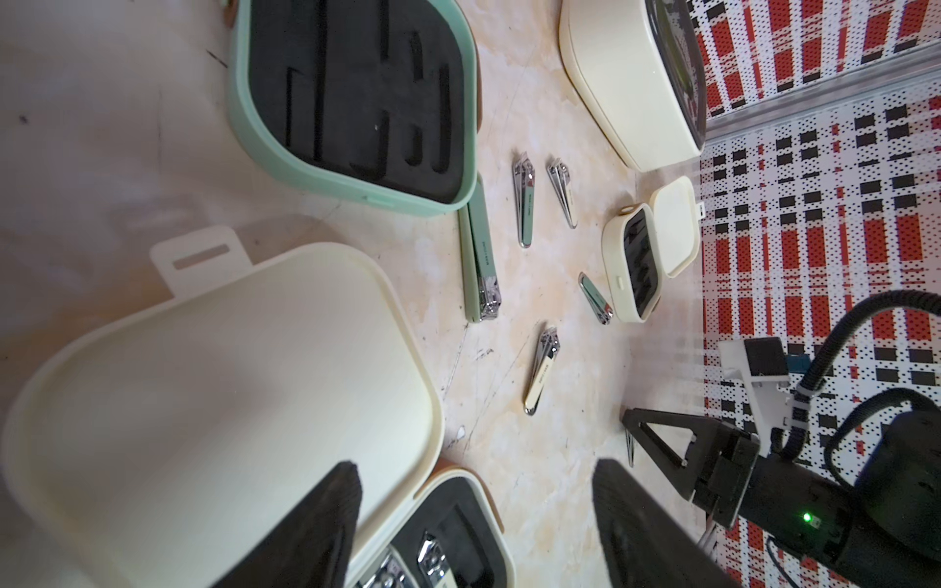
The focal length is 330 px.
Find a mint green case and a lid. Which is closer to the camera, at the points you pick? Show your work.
Mint green case: pixel (305, 176), depth ≈ 11.8 cm
Lid: pixel (678, 213), depth ≈ 42.7 cm
Compare the depths: 11.8 < 42.7
Answer: mint green case
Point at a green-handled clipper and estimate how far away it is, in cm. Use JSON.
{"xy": [482, 288], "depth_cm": 18.9}
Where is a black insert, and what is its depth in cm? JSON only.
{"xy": [354, 66], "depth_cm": 13.8}
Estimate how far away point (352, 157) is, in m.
0.14
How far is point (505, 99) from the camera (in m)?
0.23
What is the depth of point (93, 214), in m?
0.09
